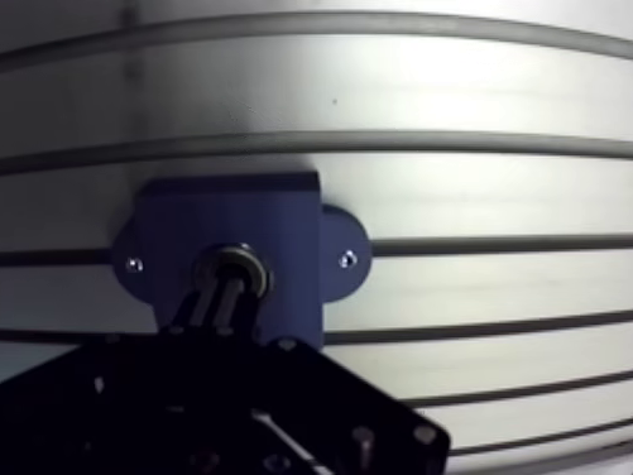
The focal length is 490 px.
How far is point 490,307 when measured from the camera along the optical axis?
236 mm

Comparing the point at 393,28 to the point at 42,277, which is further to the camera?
the point at 42,277

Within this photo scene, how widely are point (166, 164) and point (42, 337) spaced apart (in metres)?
0.137

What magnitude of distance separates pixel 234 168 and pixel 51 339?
152mm

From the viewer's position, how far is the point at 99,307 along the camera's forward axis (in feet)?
0.756

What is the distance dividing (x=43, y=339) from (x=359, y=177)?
7.83 inches

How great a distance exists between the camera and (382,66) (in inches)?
7.32

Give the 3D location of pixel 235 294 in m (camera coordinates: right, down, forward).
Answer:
(-0.028, 0.020, 0.165)

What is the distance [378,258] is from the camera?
8.77 inches

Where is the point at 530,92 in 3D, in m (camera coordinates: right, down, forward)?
(0.093, -0.064, 0.190)

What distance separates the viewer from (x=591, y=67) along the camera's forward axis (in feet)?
0.607

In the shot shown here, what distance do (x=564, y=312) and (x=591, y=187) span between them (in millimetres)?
72

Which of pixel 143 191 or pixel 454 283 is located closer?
pixel 143 191

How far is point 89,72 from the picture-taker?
0.595 feet

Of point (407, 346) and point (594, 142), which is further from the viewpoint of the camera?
point (407, 346)

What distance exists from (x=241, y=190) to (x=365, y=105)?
2.40 inches

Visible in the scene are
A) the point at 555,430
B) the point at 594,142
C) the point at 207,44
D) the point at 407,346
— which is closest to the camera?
the point at 207,44

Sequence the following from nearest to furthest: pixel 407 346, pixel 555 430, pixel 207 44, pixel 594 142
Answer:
pixel 207 44, pixel 594 142, pixel 407 346, pixel 555 430

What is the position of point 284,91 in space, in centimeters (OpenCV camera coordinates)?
(-1.3, -5.9, 18.9)

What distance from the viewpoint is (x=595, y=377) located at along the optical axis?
0.883 feet

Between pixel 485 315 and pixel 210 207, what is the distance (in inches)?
5.83

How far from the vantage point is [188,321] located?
147mm

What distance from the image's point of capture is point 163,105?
189 millimetres
